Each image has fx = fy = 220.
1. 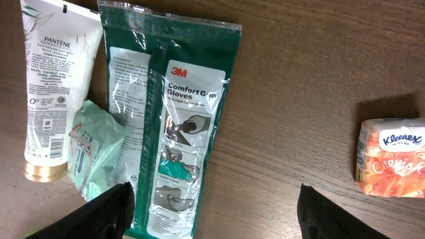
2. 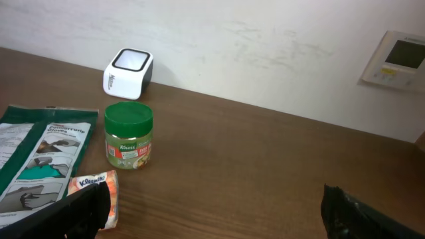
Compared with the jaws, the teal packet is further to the left in the image.
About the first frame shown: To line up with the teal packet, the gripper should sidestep left.
